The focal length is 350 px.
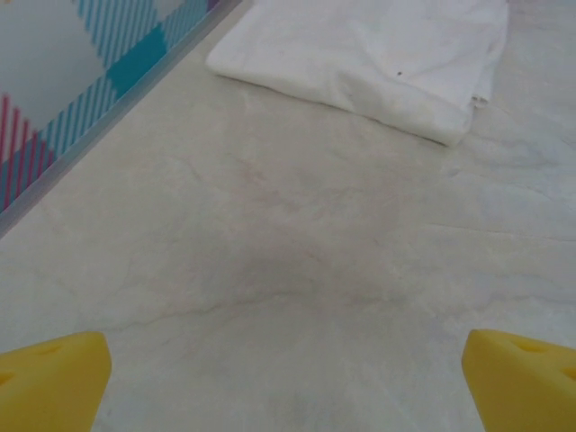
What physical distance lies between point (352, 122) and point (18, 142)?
0.884ft

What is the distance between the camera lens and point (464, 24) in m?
0.317

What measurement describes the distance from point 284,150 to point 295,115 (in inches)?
1.52

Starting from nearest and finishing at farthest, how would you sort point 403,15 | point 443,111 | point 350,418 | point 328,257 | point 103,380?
point 103,380 < point 350,418 < point 328,257 < point 443,111 < point 403,15

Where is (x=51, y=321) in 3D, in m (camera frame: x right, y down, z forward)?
(-0.137, 0.062, 0.207)

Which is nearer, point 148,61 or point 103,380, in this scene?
point 103,380

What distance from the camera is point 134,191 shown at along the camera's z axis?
253 millimetres

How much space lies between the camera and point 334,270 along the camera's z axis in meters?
0.226

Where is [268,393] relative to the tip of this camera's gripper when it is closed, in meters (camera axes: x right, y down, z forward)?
(-0.008, 0.060, 0.098)

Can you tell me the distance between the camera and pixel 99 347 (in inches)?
3.53

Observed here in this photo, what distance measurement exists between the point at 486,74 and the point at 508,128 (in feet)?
0.161

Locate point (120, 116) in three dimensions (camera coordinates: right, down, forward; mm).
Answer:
(-138, -85, 297)

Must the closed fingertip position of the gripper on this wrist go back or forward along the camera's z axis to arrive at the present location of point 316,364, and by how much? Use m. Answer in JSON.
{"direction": "forward", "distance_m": 0.105}

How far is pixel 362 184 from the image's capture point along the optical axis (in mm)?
259

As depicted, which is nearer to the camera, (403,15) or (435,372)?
(435,372)

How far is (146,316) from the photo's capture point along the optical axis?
0.688 feet

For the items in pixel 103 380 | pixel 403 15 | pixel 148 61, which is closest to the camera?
pixel 103 380

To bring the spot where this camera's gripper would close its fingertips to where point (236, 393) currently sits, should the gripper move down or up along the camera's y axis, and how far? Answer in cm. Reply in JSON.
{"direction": "down", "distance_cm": 6.0}

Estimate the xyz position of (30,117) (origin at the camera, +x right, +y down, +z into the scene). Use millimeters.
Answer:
(-203, -80, 281)

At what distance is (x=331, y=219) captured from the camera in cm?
24.5

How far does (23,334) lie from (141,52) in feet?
0.942

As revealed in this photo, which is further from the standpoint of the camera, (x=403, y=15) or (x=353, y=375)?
(x=403, y=15)

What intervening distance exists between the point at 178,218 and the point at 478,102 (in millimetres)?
259

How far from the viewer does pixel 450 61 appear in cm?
29.0

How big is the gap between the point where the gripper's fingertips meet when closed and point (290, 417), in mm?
116

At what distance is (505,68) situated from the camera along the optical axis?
32.6 cm

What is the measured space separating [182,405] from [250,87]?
246mm
